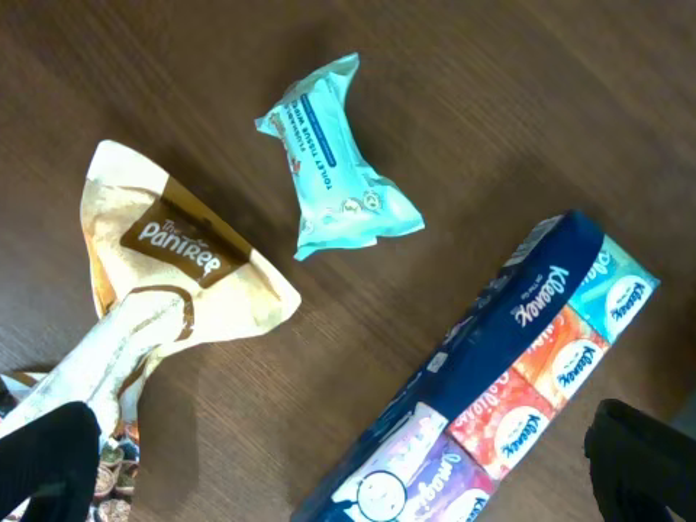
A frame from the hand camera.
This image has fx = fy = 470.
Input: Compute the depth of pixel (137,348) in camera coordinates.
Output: around 27.5 cm
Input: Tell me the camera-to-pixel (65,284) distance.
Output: around 30.6 cm
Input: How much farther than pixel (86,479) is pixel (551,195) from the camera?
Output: around 26.4 cm
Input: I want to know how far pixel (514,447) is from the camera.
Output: around 26.7 cm
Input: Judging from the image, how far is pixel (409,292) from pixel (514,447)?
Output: around 11.9 cm
